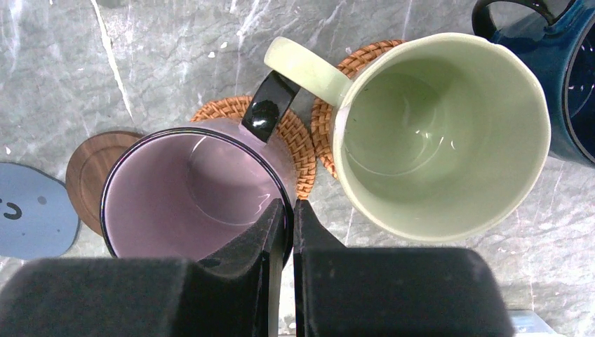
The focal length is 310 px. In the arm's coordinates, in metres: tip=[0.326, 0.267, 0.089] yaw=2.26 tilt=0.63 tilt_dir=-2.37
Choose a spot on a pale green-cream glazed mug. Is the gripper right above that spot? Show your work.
Pale green-cream glazed mug: at (440, 137)
Spot straight below the gripper: (302, 168)
Error right in the picture: about 0.094 m
Error up in the picture: about 0.025 m
Picture right, in the arm's axes = (cos(yaw), sin(yaw)) = (cos(2.26), sin(2.26)) = (-0.636, 0.772)
Picture up, in the arm's axes = (-sin(yaw), cos(yaw)) = (-0.772, -0.636)
Move = error right * picture right + error up * picture up = 0.094 * (-0.636, 0.772) + 0.025 * (-0.772, -0.636) = (-0.079, 0.057) m
Target = tip + move = (0.326, 0.267) + (-0.079, 0.057) = (0.247, 0.324) m
Length of the move = sqrt((-0.079)^2 + 0.057^2) = 0.097 m
Lined up (within 0.02 m)? 0.097 >= 0.02, so no
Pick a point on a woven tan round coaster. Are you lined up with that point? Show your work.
Woven tan round coaster: at (356, 61)
Spot straight below the gripper: (302, 168)
Error right in the picture: about 0.036 m
Error up in the picture: about 0.074 m
Picture right, in the arm's axes = (cos(yaw), sin(yaw)) = (cos(2.26), sin(2.26)) = (-0.636, 0.772)
Picture up, in the arm's axes = (-sin(yaw), cos(yaw)) = (-0.772, -0.636)
Move = error right * picture right + error up * picture up = 0.036 * (-0.636, 0.772) + 0.074 * (-0.772, -0.636) = (-0.080, -0.019) m
Target = tip + move = (0.326, 0.267) + (-0.080, -0.019) = (0.246, 0.248) m
Length of the move = sqrt((-0.080)^2 + (-0.019)^2) = 0.082 m
Lined up (within 0.02 m)? 0.082 >= 0.02, so no
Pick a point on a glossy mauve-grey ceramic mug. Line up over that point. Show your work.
Glossy mauve-grey ceramic mug: at (197, 179)
Spot straight below the gripper: (302, 168)
Error right in the picture: about -0.067 m
Error up in the picture: about -0.002 m
Picture right, in the arm's axes = (cos(yaw), sin(yaw)) = (cos(2.26), sin(2.26)) = (-0.636, 0.772)
Picture up, in the arm's axes = (-sin(yaw), cos(yaw)) = (-0.772, -0.636)
Move = error right * picture right + error up * picture up = -0.067 * (-0.636, 0.772) + (-0.002) * (-0.772, -0.636) = (0.044, -0.050) m
Target = tip + move = (0.326, 0.267) + (0.044, -0.050) = (0.370, 0.217) m
Length of the move = sqrt(0.044^2 + (-0.050)^2) = 0.067 m
Already lined up (within 0.02 m)? 0.067 >= 0.02, so no
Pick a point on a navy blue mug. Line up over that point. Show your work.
Navy blue mug: at (550, 38)
Spot straight below the gripper: (302, 168)
Error right in the picture: about 0.117 m
Error up in the picture: about 0.077 m
Picture right, in the arm's axes = (cos(yaw), sin(yaw)) = (cos(2.26), sin(2.26)) = (-0.636, 0.772)
Picture up, in the arm's axes = (-sin(yaw), cos(yaw)) = (-0.772, -0.636)
Move = error right * picture right + error up * picture up = 0.117 * (-0.636, 0.772) + 0.077 * (-0.772, -0.636) = (-0.134, 0.041) m
Target = tip + move = (0.326, 0.267) + (-0.134, 0.041) = (0.192, 0.308) m
Length of the move = sqrt((-0.134)^2 + 0.041^2) = 0.140 m
Already lined up (within 0.02 m)? 0.140 >= 0.02, so no
